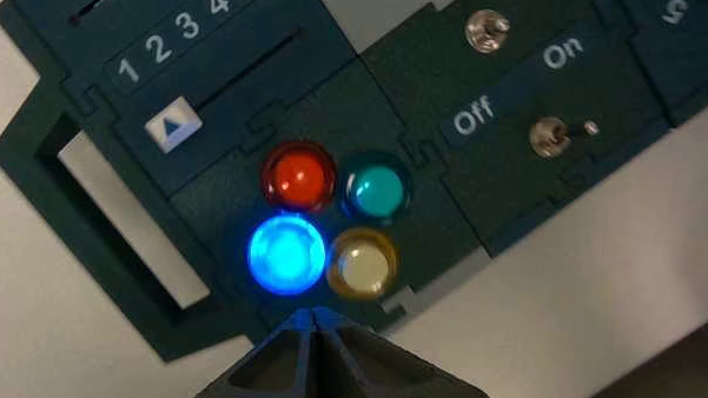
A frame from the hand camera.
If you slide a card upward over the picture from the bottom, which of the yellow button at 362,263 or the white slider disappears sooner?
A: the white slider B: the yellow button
B
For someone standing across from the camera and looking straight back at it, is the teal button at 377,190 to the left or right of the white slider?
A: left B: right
A
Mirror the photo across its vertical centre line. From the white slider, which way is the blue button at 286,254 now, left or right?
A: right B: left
B
